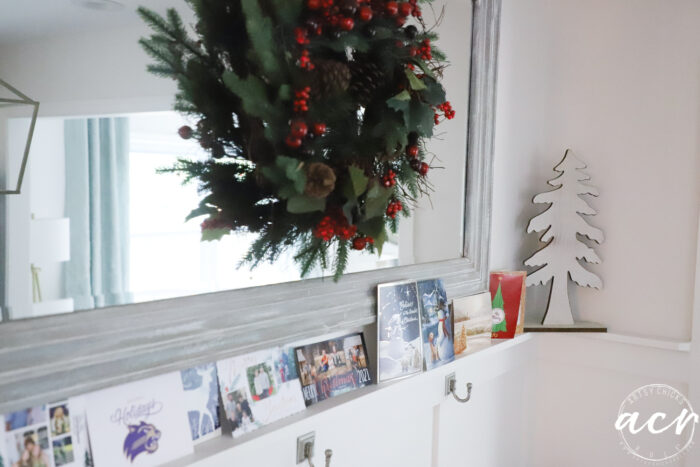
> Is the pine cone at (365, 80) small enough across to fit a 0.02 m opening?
Nope.
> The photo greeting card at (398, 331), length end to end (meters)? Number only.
0.2
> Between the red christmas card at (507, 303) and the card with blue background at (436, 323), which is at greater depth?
red christmas card
